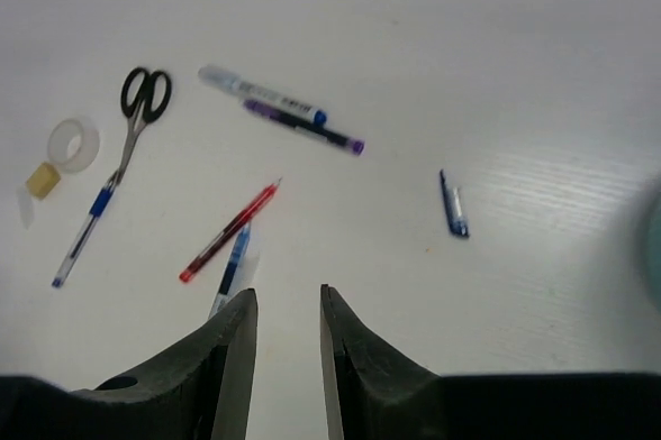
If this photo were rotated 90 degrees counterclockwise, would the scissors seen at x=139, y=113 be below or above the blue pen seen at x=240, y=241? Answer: Below
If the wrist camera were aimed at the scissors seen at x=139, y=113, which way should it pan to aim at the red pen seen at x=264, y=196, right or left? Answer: Right
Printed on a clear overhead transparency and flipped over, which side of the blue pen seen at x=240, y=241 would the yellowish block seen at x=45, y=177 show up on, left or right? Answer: Right
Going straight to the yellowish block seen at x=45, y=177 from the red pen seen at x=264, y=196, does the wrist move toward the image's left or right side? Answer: Left
